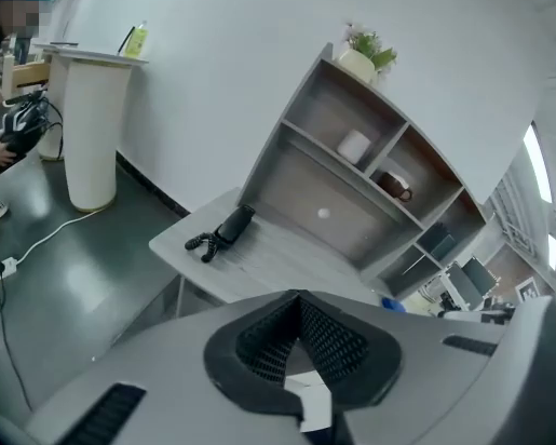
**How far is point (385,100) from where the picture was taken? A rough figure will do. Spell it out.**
thirty-two centimetres

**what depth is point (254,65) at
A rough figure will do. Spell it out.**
forty-eight centimetres

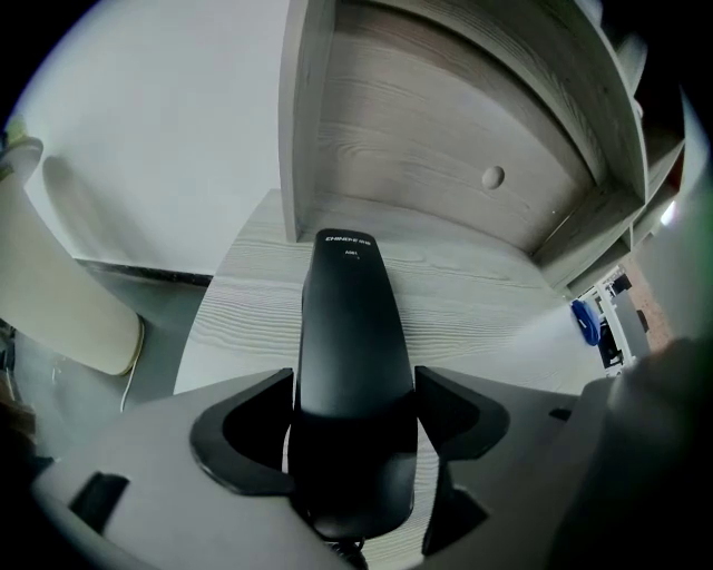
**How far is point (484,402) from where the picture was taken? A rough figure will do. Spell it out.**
five centimetres

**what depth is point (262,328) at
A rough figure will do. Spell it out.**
twelve centimetres

